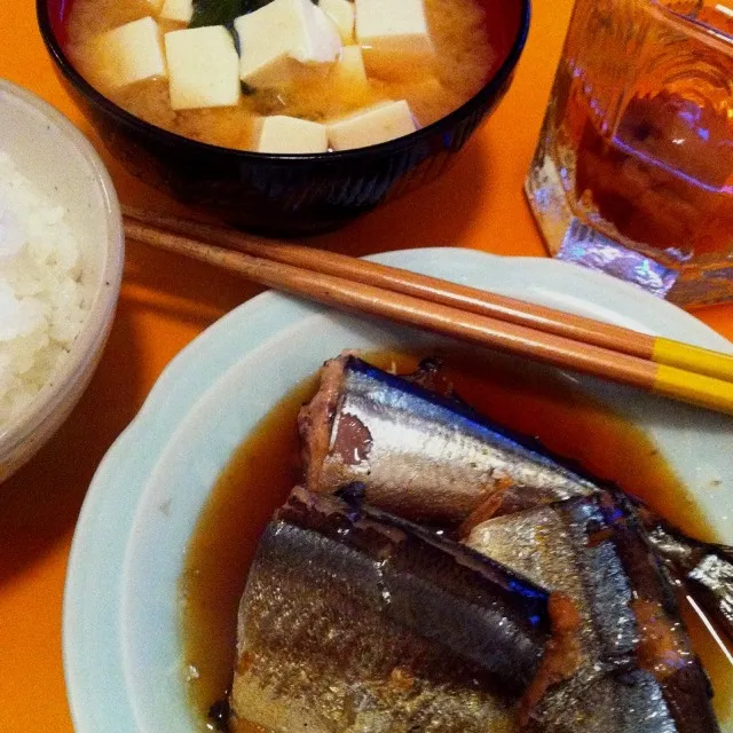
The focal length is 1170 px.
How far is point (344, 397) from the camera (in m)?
0.260
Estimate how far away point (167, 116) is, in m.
0.279
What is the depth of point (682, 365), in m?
0.267
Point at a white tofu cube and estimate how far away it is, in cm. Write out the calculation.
Position in the image: (371, 126)
Opposite edges: (329, 138), (411, 115)
Size in the image = √((411 − 329)² + (138 − 115)²) = 85 px
True size ≈ 2.0 cm
Depth = focal length × true size / size in the image = 1170 × 2.0 / 85 = 27.5 cm
